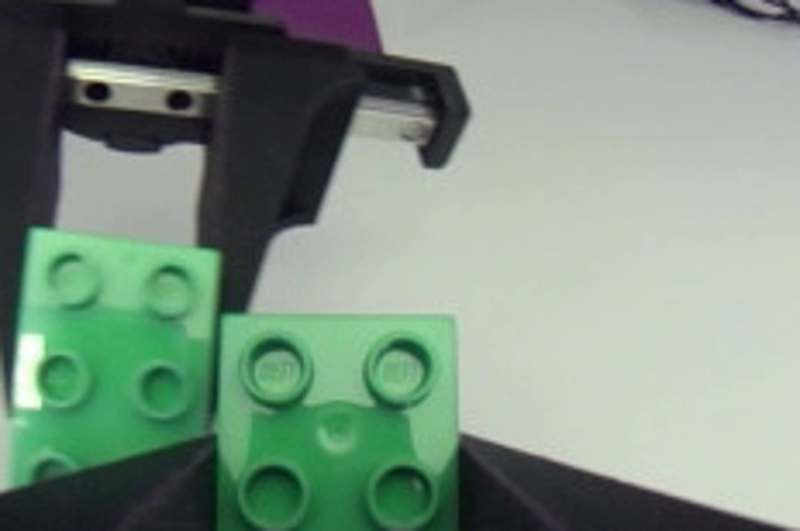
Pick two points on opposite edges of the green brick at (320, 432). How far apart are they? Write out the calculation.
True span ≈ 3.2 cm
Edges: (218, 432), (456, 432)
Span in the image = 456 − 218 = 238 px
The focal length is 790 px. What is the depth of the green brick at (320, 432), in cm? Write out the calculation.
Depth = focal length × true span / span in the image = 790 × 3.2 / 238 = 10.6 cm
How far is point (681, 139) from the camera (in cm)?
59.1
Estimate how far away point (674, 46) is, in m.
0.74
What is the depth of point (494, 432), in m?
0.36
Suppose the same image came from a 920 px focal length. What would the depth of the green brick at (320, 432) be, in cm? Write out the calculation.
Depth = focal length × true span / span in the image = 920 × 3.2 / 238 = 12.4 cm
